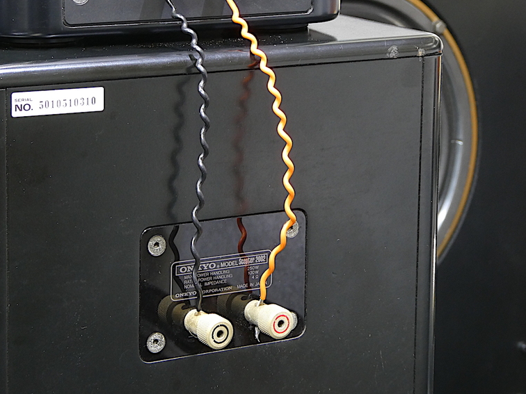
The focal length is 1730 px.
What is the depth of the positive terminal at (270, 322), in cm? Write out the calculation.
Opposite edges: (245, 306), (293, 329)
Physical size ≈ 3.2 cm
Size in the image = sqrt((293 - 245)^2 + (329 - 306)^2) = 53 px
Depth = focal length * physical size / size in the image = 1730 * 3.2 / 53 = 104.5 cm
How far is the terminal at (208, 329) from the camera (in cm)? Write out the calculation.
Opposite edges: (185, 315), (231, 340)
Physical size ≈ 3.1 cm
Size in the image = sqrt((231 - 185)^2 + (340 - 315)^2) = 52 px
Depth = focal length * physical size / size in the image = 1730 * 3.1 / 52 = 103.1 cm
